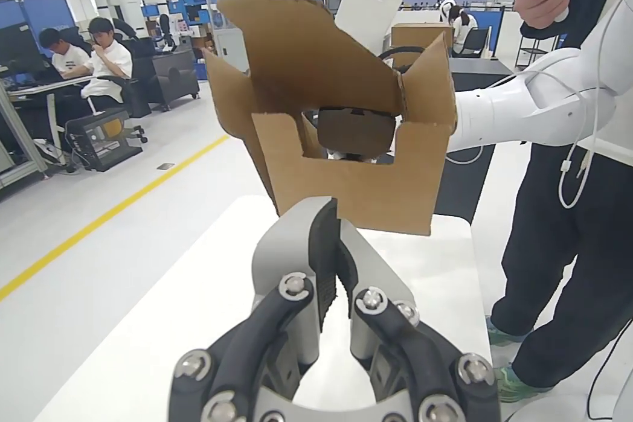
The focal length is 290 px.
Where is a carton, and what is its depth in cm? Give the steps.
Position in the image: (303, 62)
Endpoints: (212, 92), (451, 132)
Apparent span = sqrt((451 - 212)**2 + (132 - 92)**2) = 242 px
Real span ~ 10.8 cm
Depth = focal length * real span / apparent span = 290 * 10.8 / 242 = 12.9 cm
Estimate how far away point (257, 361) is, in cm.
7.1
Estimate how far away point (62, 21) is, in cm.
421.3
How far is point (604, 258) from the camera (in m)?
0.592
